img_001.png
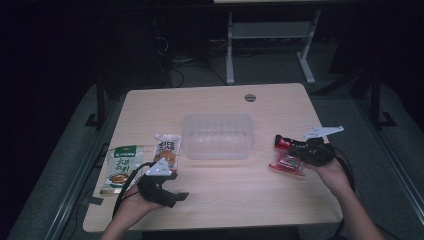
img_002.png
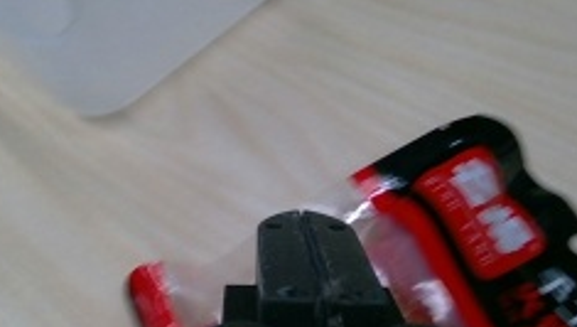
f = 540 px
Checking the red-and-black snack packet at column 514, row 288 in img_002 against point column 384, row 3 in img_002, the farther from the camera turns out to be point column 384, row 3 in img_002.
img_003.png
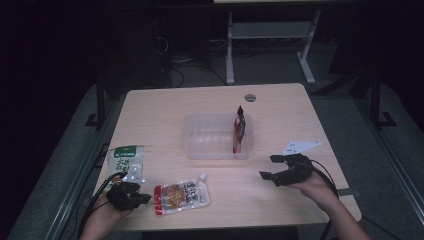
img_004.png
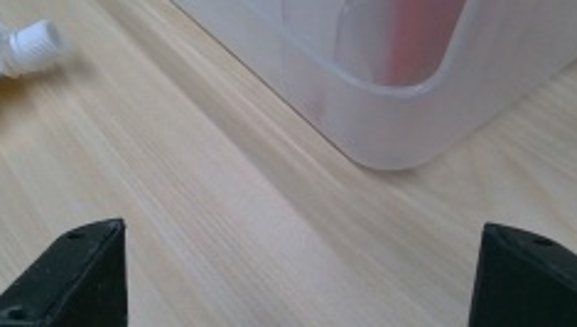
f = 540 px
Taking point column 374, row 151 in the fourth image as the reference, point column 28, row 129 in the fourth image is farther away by 1.7 in.
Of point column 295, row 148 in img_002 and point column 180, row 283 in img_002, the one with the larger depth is point column 295, row 148 in img_002.
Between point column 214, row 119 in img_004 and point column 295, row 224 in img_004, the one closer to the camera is point column 295, row 224 in img_004.
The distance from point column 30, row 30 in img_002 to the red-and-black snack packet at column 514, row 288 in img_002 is 8.9 in.
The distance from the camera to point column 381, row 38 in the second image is 9.6 in.
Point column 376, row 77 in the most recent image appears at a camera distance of 7.9 in.
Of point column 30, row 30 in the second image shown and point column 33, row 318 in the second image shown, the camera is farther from point column 30, row 30 in the second image shown.
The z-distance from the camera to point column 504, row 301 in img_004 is 3.6 in.
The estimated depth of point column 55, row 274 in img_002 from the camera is 7.0 in.
